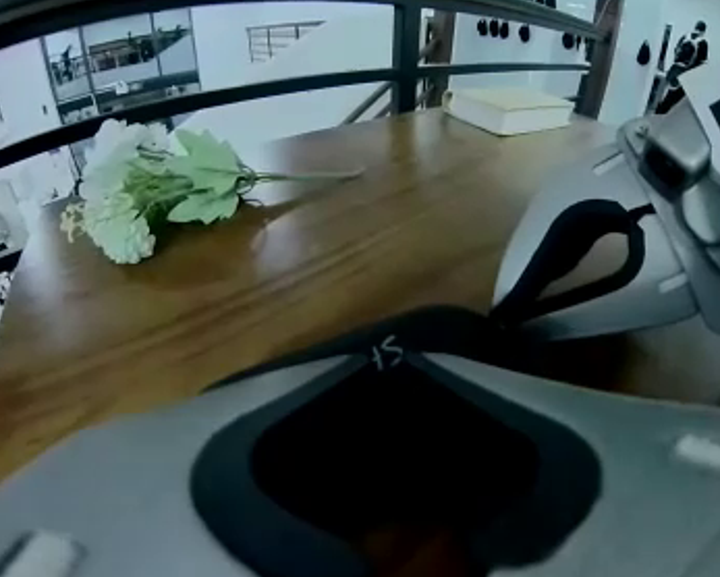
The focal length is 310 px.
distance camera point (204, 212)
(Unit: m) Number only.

0.26

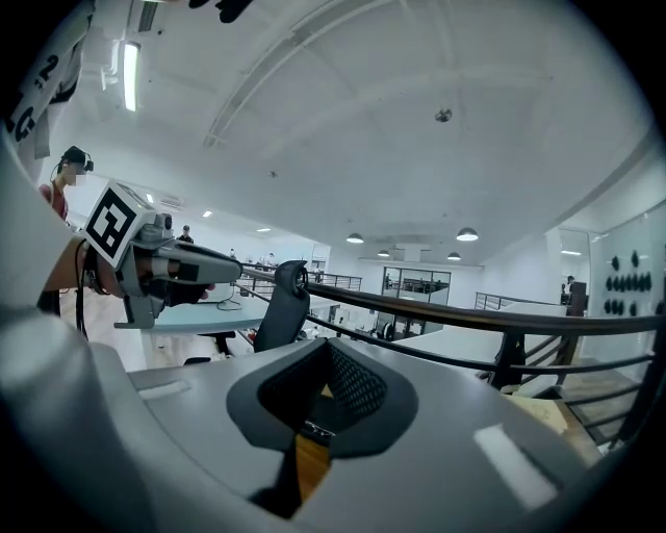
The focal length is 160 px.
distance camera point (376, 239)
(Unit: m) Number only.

5.88

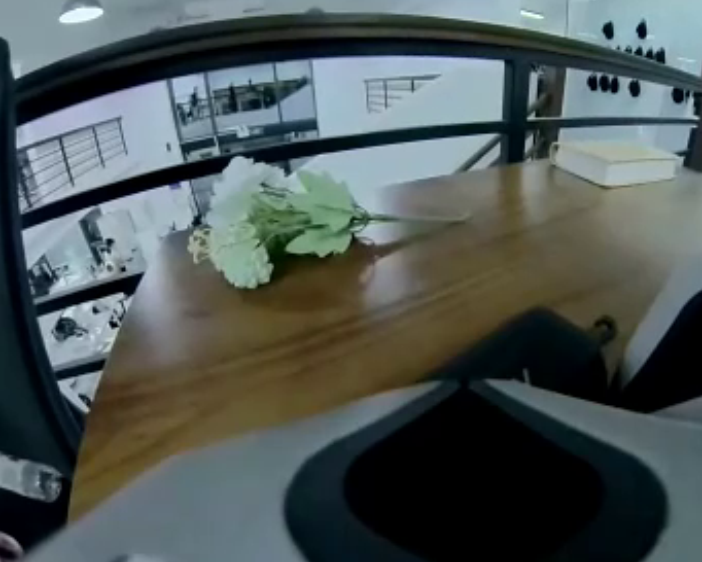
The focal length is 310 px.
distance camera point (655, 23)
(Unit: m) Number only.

1.59

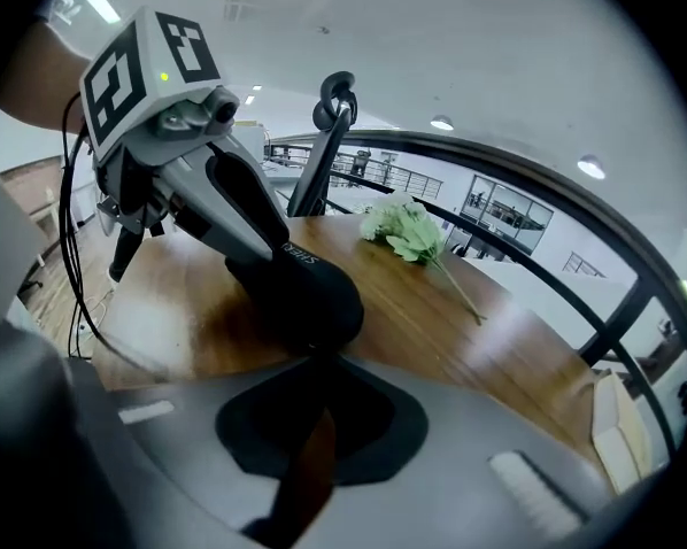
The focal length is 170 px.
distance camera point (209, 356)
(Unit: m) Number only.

0.11

